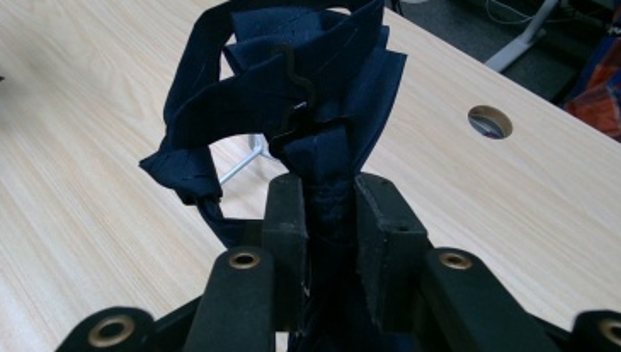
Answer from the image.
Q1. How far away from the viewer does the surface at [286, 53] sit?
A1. around 9.0cm

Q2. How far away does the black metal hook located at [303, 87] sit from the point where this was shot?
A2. around 9.3cm

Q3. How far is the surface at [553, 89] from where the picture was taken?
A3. around 142.9cm

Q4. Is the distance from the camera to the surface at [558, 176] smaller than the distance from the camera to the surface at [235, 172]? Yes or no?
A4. no

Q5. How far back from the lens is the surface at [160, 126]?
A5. around 36.6cm

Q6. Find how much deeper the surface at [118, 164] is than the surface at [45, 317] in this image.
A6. around 7.8cm

